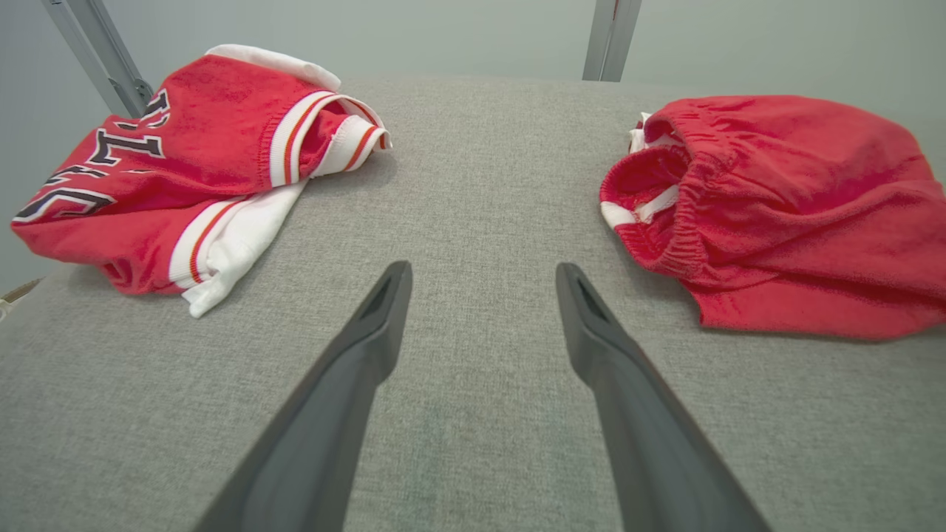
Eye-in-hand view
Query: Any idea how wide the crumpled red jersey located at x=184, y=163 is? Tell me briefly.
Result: The width of the crumpled red jersey located at x=184, y=163 is 16.6 centimeters.
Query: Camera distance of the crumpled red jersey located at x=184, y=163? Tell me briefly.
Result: The crumpled red jersey located at x=184, y=163 sits 20.2 centimeters from the camera.
